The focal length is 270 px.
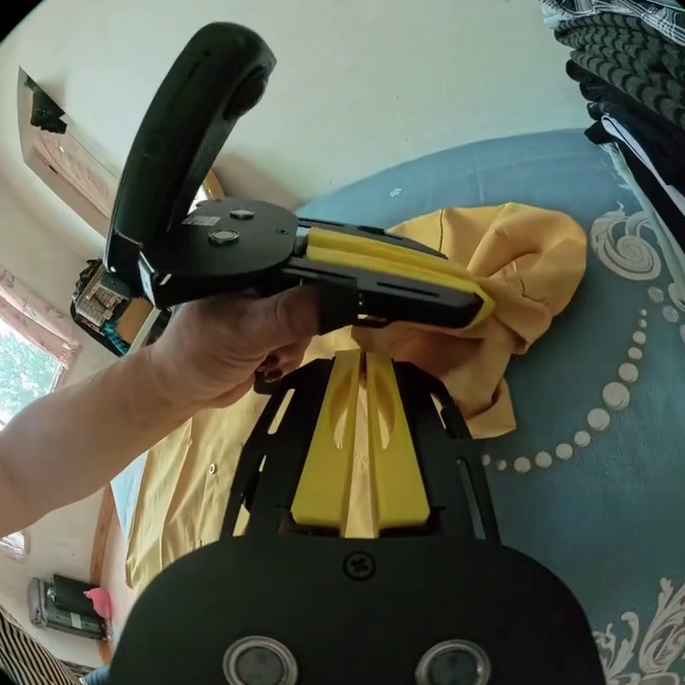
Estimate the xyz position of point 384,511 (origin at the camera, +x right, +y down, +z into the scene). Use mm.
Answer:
(10, 41, 57)

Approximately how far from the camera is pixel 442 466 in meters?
0.067

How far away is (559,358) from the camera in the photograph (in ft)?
0.516

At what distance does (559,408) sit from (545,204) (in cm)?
24.2

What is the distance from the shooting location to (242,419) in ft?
1.077

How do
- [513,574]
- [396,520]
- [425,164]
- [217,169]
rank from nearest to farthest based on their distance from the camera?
[513,574] < [396,520] < [425,164] < [217,169]

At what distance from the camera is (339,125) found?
0.497 meters

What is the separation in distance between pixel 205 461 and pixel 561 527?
0.424 m

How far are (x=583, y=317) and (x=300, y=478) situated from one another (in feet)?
0.753

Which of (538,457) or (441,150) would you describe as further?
(441,150)

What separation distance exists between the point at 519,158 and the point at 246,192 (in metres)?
0.778

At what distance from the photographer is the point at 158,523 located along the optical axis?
33.3cm

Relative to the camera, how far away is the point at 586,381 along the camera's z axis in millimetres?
137

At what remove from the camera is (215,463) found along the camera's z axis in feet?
1.059

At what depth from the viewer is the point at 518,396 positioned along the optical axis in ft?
0.540

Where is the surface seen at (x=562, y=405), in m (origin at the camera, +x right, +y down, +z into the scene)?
(0.152, 0.042, 0.142)

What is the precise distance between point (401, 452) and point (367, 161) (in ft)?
2.207

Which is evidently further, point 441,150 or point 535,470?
point 441,150

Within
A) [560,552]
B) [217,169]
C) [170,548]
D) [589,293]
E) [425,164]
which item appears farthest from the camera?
[217,169]

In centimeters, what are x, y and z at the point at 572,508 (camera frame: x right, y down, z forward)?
(14.1, 10.1, 10.5)

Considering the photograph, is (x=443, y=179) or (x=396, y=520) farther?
(x=443, y=179)

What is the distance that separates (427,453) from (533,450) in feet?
0.427

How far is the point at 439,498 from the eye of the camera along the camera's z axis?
0.191 feet
